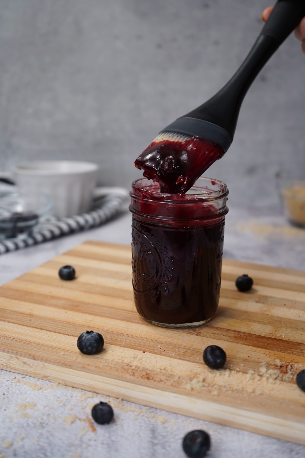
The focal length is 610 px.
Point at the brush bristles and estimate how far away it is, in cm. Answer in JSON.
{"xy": [172, 137], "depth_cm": 44.7}
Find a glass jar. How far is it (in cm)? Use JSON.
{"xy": [177, 252], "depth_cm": 43.6}
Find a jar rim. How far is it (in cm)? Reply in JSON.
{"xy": [181, 197], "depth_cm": 42.5}
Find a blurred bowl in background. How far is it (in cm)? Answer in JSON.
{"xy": [59, 183], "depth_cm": 74.4}
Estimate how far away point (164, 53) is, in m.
0.817
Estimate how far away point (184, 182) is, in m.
0.434
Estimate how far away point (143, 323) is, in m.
0.463
